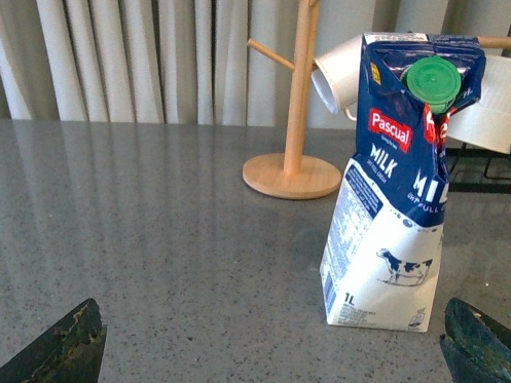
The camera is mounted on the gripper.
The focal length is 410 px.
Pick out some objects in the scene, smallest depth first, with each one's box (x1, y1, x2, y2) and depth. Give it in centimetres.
- blue white milk carton: [320, 33, 485, 332], 26.5 cm
- white mug: [312, 36, 362, 121], 44.8 cm

